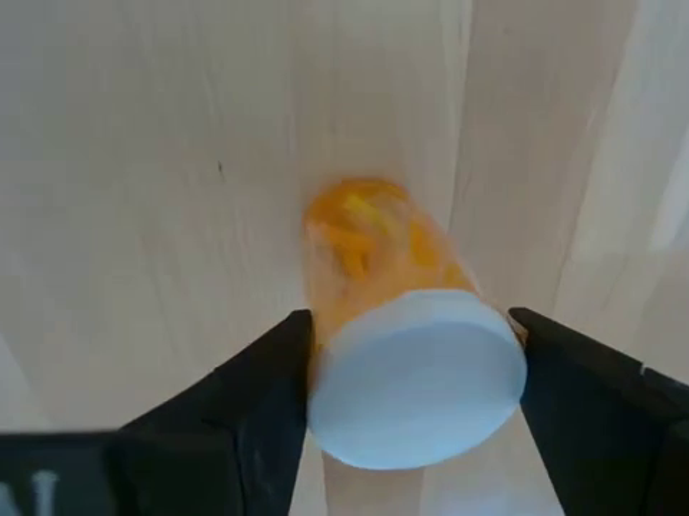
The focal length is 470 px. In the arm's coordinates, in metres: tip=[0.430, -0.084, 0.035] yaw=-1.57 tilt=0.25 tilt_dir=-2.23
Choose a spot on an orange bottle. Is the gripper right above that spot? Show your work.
Orange bottle: pixel (386, 288)
Going straight down, the gripper lands at: (409, 333)
Gap right in the image ≈ -0.009 m
Gap up in the image ≈ 0.019 m
Image right, in the arm's axes = (cos(yaw), sin(yaw)) = (cos(-1.57), sin(-1.57)) = (0.001, -1.000)
Image up, in the arm's axes = (-sin(yaw), cos(yaw)) = (1.000, 0.001)
Move = gap right · image right + gap up · image up = -0.009 · (0.001, -1.000) + 0.019 · (1.000, 0.001) = (0.019, 0.009) m
Goal = tip + move = (0.430, -0.084) + (0.019, 0.009) = (0.449, -0.075) m
Length of the move = √(0.019² + 0.009²) = 0.021 m
Lined up (within 0.02 m)? 0.021 ≥ 0.02, so no
